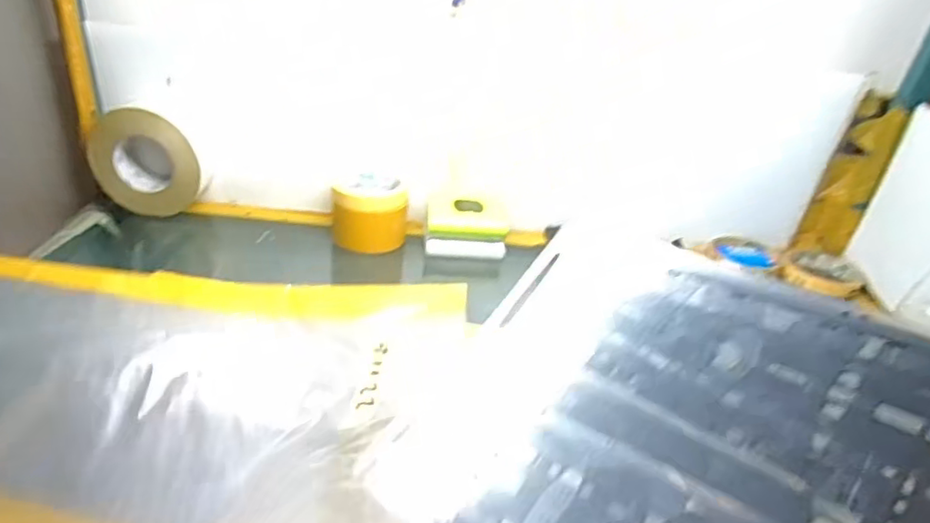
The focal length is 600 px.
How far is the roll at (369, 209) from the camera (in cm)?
76.1
